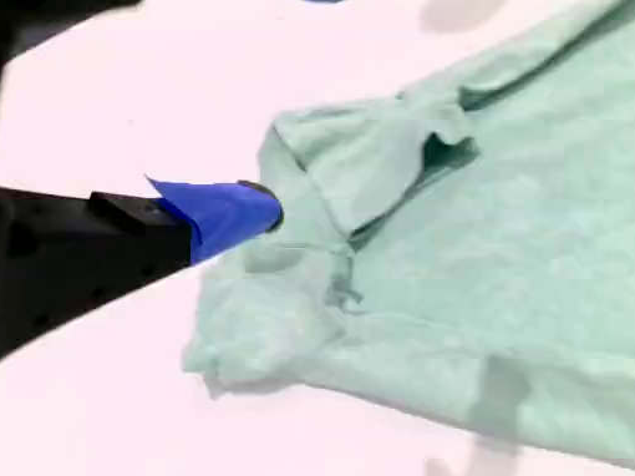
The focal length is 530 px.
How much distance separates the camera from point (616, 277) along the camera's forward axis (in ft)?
0.524

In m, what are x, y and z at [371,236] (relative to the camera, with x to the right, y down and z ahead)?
(0.023, -0.001, 0.228)

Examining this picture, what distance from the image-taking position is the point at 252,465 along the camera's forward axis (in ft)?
0.761

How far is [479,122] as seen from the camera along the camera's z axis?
0.207 metres

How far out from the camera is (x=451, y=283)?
0.196 meters

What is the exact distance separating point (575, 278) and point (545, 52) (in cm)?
9.1

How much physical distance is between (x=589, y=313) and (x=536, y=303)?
0.016m

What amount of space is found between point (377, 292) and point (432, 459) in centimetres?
6.9

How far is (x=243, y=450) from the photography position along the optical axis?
0.238 m

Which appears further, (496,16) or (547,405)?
(496,16)

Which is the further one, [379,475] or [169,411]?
[169,411]

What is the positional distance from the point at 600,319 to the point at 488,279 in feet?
0.123

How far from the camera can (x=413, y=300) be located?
0.670 feet

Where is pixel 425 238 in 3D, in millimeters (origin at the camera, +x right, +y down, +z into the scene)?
(43, 0, 209)

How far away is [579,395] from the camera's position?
155mm

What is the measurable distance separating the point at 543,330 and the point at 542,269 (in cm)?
2.2

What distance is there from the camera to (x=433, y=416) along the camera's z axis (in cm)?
18.4

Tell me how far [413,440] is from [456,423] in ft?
0.058

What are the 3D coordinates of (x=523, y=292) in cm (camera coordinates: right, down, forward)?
(6.8, 2.0, 17.6)

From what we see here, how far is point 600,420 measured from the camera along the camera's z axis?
0.495 ft

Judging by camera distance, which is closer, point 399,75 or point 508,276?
point 508,276
